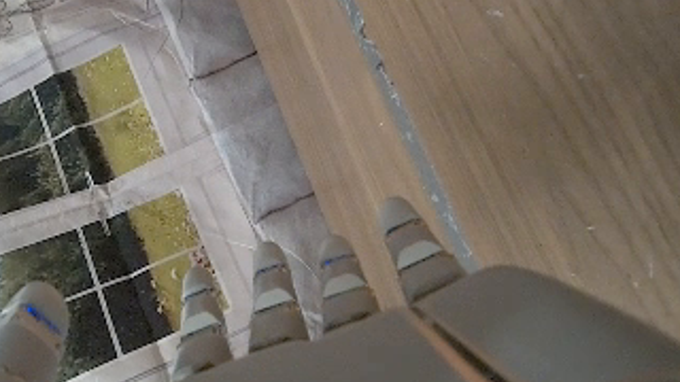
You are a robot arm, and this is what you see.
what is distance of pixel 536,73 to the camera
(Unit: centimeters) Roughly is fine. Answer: around 21 centimeters
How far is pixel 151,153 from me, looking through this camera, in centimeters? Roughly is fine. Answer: around 54 centimeters
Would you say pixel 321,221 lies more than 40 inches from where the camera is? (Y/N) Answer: N
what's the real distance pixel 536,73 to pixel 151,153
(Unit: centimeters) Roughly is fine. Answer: around 44 centimeters
